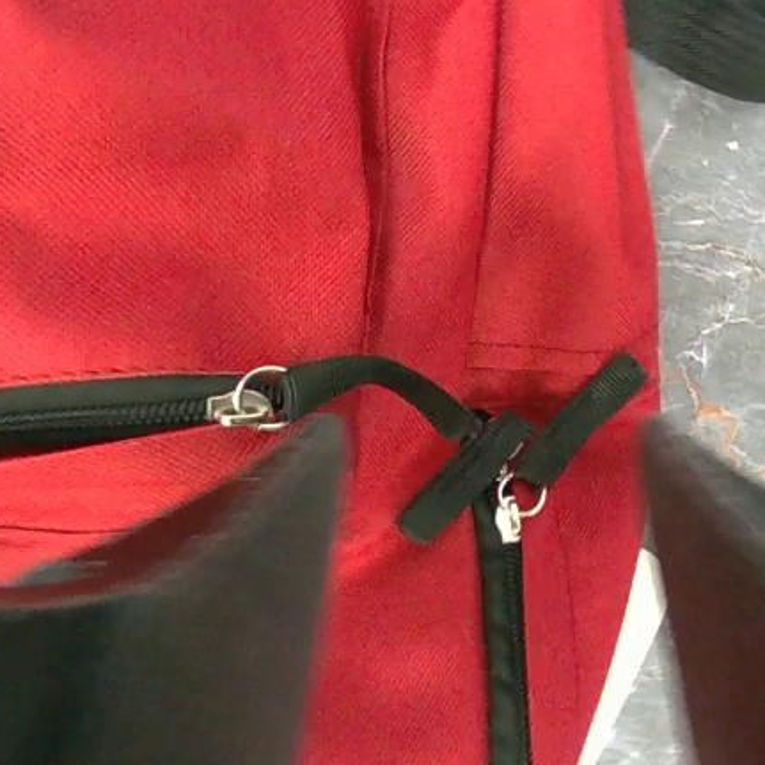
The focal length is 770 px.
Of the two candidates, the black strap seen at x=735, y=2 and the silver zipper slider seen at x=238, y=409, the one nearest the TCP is the silver zipper slider.
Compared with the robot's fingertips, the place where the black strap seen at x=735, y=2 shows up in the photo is higher.
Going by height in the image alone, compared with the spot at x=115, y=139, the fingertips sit lower.
